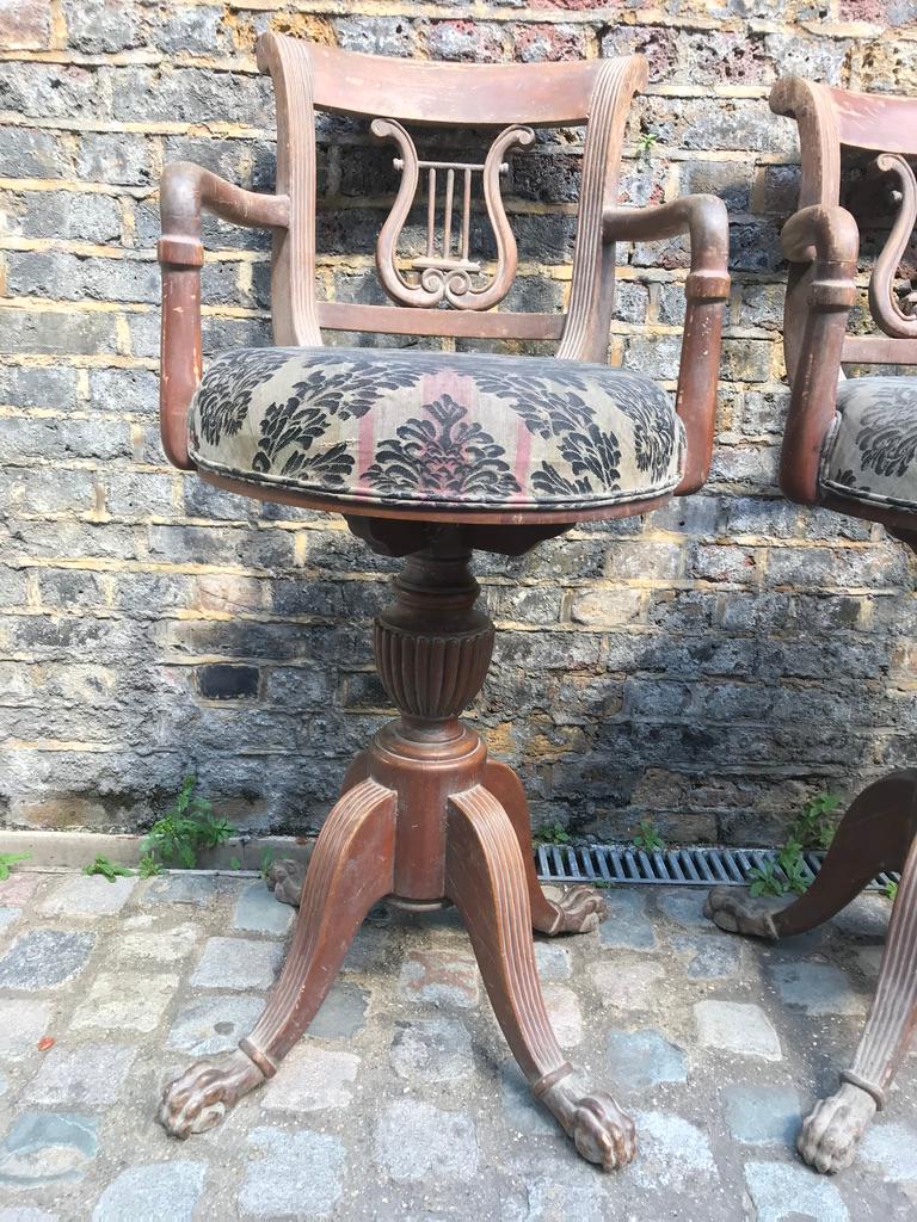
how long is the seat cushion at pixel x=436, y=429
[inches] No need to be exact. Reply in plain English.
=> The actual length of the seat cushion at pixel x=436, y=429 is close to 16 inches.
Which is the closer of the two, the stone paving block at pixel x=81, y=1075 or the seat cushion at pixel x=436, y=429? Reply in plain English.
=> Looking at the stone paving block at pixel x=81, y=1075 and the seat cushion at pixel x=436, y=429, what sits nearer the lens is the seat cushion.
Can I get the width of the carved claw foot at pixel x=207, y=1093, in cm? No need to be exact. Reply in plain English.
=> Edge to edge, the carved claw foot at pixel x=207, y=1093 spans 6 centimeters.
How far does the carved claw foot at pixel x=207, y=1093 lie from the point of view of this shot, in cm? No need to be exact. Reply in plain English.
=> The range from the camera to the carved claw foot at pixel x=207, y=1093 is 135 centimeters.
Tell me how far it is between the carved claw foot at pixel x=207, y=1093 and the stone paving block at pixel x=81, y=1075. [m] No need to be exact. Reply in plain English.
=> In the real scene, the carved claw foot at pixel x=207, y=1093 and the stone paving block at pixel x=81, y=1075 are separated by 0.16 meters, point to point.
